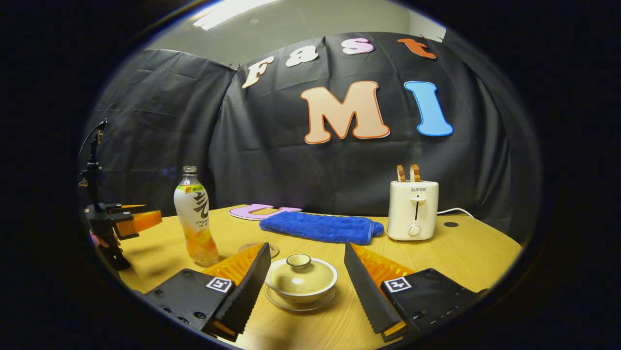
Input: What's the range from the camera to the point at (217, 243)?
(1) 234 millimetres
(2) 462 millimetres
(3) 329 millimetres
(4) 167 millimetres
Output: 3
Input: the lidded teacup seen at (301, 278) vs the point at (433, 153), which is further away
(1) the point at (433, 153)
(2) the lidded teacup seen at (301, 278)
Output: 1
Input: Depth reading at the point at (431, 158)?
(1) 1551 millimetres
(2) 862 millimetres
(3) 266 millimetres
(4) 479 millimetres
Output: 4
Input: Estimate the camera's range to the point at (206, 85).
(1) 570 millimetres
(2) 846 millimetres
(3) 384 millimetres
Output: 2
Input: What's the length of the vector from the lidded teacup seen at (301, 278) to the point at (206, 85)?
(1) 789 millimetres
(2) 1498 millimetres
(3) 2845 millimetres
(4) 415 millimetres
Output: 2
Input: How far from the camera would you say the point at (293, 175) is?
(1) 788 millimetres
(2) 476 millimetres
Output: 1
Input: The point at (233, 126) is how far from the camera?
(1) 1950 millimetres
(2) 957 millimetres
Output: 2
